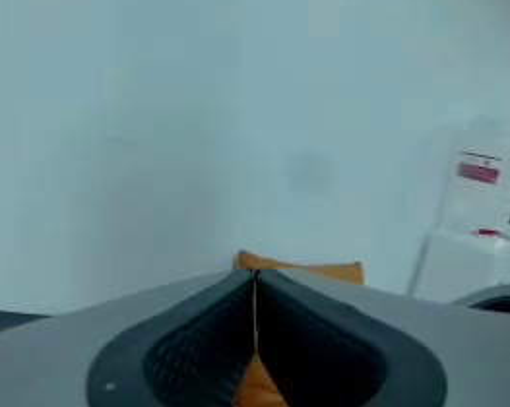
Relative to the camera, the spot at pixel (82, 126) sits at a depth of 0.443 m.
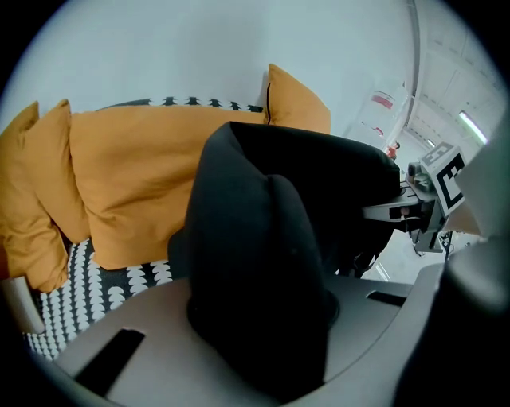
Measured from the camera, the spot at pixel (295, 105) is 0.303 m away.
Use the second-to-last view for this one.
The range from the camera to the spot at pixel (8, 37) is 0.332 m.
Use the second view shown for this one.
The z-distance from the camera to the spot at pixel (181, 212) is 0.225 m.
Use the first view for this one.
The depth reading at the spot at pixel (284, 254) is 0.760 m.
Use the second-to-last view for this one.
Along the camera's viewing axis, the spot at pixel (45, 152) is 0.426 m out.
